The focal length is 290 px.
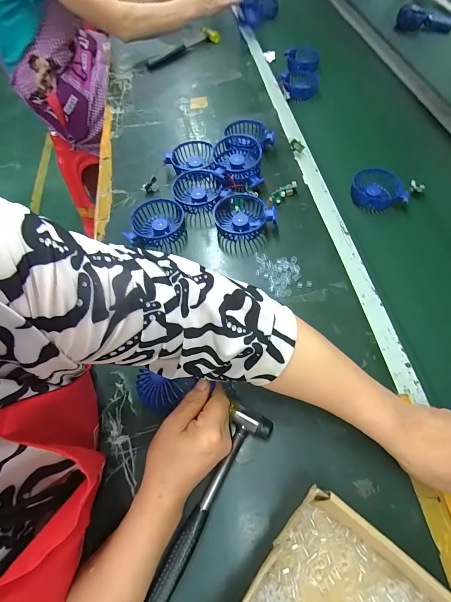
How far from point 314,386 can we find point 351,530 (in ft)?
0.527

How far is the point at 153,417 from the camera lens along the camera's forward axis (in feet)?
1.201

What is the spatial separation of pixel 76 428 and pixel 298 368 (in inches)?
8.77

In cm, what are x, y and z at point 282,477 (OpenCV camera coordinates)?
(6.8, 20.7, 33.8)

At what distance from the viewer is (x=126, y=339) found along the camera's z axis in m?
0.209

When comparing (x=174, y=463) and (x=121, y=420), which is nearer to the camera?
(x=174, y=463)

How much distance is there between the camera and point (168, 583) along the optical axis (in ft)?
0.916

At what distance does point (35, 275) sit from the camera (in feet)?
0.543

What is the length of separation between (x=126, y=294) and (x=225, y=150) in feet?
1.520

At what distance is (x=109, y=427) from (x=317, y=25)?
1.219 meters

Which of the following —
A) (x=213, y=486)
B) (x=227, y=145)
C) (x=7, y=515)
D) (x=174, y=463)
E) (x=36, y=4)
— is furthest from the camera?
(x=36, y=4)

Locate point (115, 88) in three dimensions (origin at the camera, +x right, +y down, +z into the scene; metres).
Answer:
(-0.267, -0.519, 0.736)

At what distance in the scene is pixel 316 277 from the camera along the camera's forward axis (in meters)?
0.448

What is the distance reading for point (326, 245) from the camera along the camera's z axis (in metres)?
0.481

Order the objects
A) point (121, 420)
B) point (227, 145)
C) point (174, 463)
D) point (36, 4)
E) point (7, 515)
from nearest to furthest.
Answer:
point (7, 515) < point (174, 463) < point (121, 420) < point (227, 145) < point (36, 4)

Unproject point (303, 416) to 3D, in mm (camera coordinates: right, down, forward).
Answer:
(98, 144, 358)

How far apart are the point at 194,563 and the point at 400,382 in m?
0.318

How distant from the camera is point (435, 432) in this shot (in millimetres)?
280

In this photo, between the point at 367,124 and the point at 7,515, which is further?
the point at 367,124

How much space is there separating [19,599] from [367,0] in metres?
1.832

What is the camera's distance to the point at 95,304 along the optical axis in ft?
0.616

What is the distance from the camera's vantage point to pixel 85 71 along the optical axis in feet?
2.941
